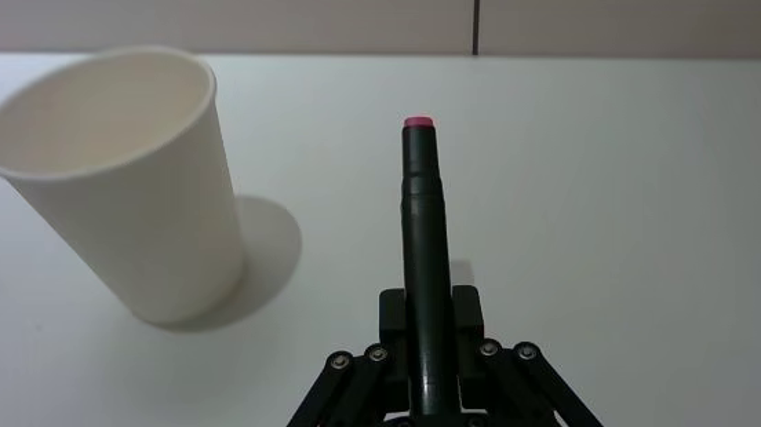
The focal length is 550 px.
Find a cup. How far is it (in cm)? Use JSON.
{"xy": [108, 143], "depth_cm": 26.2}
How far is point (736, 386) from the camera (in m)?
0.254
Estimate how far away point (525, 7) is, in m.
0.428
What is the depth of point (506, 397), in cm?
13.7
